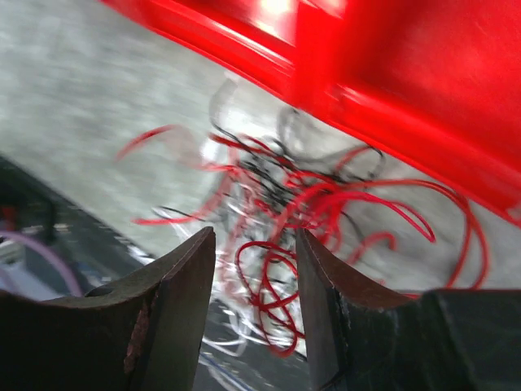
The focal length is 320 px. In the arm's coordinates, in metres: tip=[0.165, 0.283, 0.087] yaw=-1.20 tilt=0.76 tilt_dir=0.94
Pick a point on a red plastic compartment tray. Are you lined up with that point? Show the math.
Red plastic compartment tray: at (413, 76)
Spot straight below the gripper: (303, 200)
Gap right in the image ≈ 0.056 m
Gap up in the image ≈ 0.073 m
Image right, in the arm's axes = (cos(yaw), sin(yaw)) = (cos(-1.20), sin(-1.20)) = (0.362, -0.932)
Image up, in the arm's axes = (-sin(yaw), cos(yaw)) = (0.932, 0.362)
Move = gap right × image right + gap up × image up = 0.056 × (0.362, -0.932) + 0.073 × (0.932, 0.362) = (0.088, -0.026) m
Target = tip + move = (0.165, 0.283) + (0.088, -0.026) = (0.253, 0.257) m
Length of the move = √(0.088² + (-0.026)²) = 0.092 m
Lined up (within 0.02 m)? 0.092 ≥ 0.02, so no
